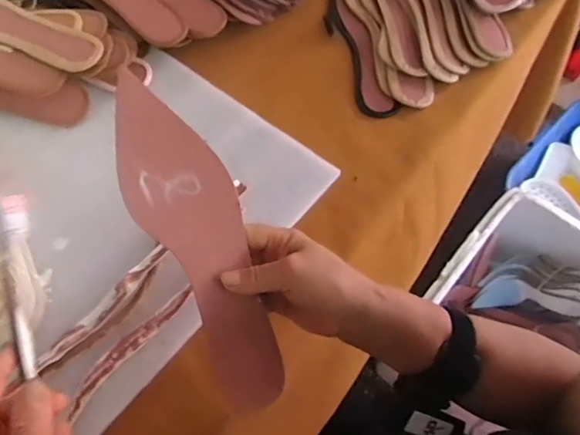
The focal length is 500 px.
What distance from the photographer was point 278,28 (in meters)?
0.639

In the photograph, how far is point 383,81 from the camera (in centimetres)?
59.7

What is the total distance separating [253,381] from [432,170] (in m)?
0.320

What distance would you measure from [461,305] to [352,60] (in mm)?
681

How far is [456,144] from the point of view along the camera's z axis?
1.919ft

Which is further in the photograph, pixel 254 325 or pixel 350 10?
pixel 350 10

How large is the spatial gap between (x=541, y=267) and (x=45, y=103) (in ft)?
3.133

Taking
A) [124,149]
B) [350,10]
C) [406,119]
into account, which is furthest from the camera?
[350,10]

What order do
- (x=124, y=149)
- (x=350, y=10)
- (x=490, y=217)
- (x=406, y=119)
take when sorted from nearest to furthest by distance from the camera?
(x=124, y=149) → (x=406, y=119) → (x=350, y=10) → (x=490, y=217)

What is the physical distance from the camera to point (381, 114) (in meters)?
0.582

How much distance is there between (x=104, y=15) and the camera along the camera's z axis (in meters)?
0.582

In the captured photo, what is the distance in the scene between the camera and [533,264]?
1.051m

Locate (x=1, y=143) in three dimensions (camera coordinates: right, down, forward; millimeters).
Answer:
(-310, -79, 539)

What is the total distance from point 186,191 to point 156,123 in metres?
0.054

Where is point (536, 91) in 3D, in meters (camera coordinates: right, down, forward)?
(0.428, -0.219, 0.869)

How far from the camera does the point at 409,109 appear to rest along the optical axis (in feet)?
1.915

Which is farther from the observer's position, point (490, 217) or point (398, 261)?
point (490, 217)

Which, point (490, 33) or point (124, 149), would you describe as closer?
point (124, 149)

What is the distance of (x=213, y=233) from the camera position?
0.374 metres

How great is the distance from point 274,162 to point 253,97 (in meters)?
0.097

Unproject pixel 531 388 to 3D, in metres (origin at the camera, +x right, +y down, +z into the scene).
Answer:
(0.183, 0.129, 0.378)

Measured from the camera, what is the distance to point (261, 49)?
2.040 feet

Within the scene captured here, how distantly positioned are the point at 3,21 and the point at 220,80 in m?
0.248
